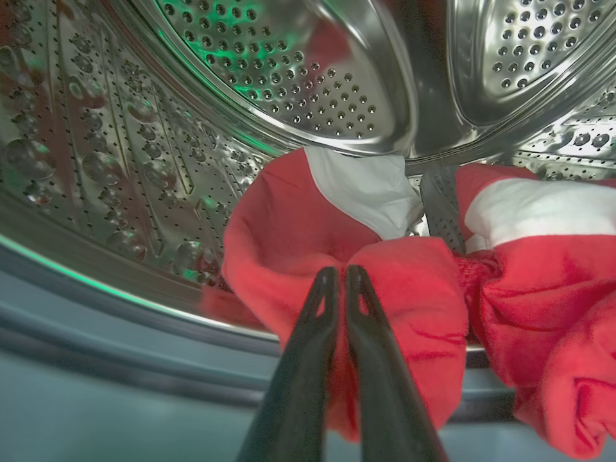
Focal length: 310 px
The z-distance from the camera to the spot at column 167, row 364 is 13.9 centimetres.
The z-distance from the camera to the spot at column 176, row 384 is 13.6 centimetres.
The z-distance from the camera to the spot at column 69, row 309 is 13.6 centimetres.
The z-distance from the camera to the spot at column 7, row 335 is 11.9 centimetres.
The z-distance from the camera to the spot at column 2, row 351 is 11.5 centimetres.
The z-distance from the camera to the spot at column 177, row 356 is 14.2 centimetres.
